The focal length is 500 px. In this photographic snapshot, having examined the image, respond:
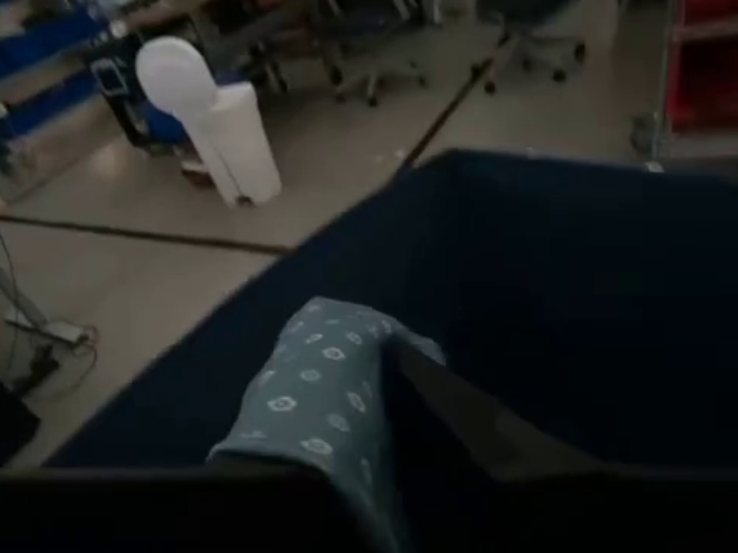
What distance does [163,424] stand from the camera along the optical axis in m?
0.269

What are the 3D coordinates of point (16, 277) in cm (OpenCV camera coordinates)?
(-197.4, 0.4, 260.5)

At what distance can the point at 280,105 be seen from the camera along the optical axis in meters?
3.504

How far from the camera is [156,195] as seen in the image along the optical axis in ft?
9.675

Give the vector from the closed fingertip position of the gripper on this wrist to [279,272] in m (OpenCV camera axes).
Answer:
(-0.058, -0.023, 0.204)

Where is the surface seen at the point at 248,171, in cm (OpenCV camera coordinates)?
(-58.4, -50.6, 235.9)

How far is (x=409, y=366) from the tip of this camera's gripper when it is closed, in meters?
0.018

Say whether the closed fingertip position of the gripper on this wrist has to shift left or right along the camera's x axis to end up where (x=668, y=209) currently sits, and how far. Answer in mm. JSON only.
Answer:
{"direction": "right", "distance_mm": 169}

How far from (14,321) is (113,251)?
0.580 m

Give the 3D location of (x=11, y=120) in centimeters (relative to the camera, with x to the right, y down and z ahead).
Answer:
(-290.4, -127.1, 378.7)

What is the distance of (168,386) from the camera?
0.271 metres

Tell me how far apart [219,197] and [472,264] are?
8.226 feet

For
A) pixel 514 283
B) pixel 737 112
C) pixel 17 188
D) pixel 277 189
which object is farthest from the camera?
pixel 17 188

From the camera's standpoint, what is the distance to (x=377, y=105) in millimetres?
3035

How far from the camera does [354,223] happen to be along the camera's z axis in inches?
13.46

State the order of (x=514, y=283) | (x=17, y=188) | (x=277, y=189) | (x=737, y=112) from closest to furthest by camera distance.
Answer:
1. (x=514, y=283)
2. (x=737, y=112)
3. (x=277, y=189)
4. (x=17, y=188)

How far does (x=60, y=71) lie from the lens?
403.4 cm

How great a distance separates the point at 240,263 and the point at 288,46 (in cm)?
180.0

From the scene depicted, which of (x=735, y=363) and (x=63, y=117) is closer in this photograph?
(x=735, y=363)

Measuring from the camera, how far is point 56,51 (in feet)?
13.057

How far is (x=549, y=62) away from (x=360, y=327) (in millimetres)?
2999

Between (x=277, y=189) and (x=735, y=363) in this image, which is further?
(x=277, y=189)

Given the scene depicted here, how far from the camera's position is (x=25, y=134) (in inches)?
152.87

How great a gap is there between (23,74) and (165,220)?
2.462 metres

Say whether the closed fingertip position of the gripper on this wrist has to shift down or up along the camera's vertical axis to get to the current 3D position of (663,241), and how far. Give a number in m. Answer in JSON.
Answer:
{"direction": "up", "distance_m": 0.041}

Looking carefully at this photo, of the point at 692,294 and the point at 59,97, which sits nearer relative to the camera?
the point at 692,294

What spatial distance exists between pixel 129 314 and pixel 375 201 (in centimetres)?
201.7
